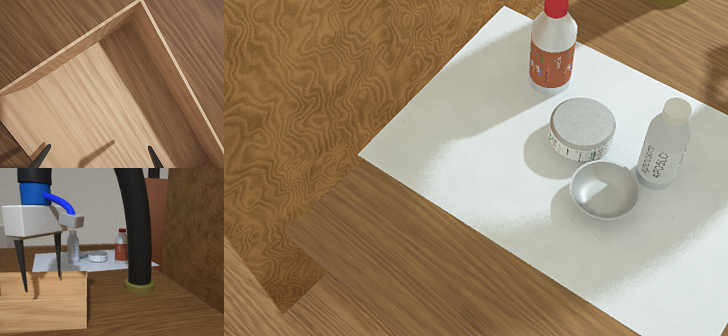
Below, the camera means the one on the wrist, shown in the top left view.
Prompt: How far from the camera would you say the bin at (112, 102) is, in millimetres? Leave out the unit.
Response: 198

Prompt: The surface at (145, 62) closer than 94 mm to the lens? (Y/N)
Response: N

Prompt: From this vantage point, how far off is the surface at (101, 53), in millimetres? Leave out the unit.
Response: 187

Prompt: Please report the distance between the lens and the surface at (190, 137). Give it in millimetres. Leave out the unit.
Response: 207

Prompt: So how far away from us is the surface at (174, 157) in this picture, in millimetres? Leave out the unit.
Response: 212

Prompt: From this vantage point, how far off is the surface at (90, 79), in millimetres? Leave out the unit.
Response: 193

